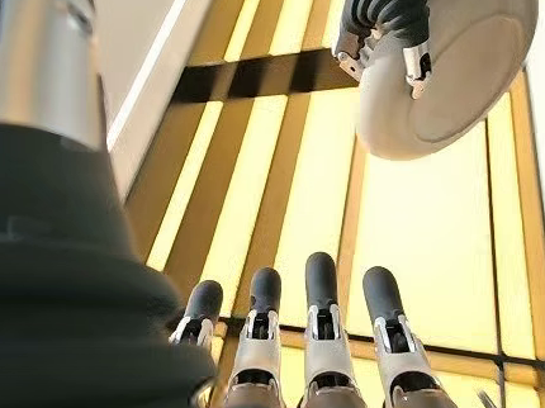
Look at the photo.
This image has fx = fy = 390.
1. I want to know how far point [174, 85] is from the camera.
96.7 centimetres
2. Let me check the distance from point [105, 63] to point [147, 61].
12.1 centimetres
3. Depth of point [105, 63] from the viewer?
78.6 centimetres
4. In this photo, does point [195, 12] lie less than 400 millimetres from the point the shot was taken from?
no
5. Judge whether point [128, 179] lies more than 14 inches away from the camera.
yes
